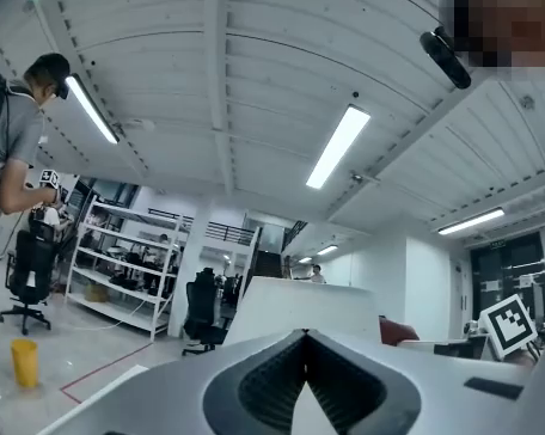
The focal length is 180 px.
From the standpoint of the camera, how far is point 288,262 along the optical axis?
17.455 feet

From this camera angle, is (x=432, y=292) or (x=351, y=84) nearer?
(x=351, y=84)

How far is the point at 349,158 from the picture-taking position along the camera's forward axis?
7.067ft

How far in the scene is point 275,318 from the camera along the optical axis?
0.135 metres

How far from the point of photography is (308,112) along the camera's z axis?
177.0 cm

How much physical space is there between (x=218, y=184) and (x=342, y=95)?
267.0 cm

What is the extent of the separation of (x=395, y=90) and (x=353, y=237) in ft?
11.689

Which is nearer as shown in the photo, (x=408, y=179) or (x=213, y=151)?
(x=408, y=179)

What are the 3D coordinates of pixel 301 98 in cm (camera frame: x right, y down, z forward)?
(25.2, -118.1, 164.6)

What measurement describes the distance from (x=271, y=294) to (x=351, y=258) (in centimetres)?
445.9

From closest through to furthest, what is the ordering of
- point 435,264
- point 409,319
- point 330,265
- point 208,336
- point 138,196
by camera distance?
point 208,336 → point 409,319 → point 435,264 → point 330,265 → point 138,196

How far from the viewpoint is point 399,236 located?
108.12 inches

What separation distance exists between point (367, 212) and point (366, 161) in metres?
1.282

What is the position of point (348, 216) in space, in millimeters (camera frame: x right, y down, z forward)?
(1495, -38, 3395)

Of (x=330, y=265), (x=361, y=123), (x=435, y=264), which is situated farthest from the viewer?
(x=330, y=265)

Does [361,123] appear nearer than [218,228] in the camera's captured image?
Yes

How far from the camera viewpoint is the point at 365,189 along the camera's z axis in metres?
2.337

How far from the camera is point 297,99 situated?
1.669m

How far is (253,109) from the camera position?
189.7 centimetres

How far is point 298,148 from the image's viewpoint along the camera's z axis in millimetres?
2277

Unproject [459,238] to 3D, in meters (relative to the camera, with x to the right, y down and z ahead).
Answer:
(4.073, 0.314, 2.721)

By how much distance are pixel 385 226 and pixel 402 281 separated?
123.3 cm

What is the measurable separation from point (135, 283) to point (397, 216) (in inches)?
186.30
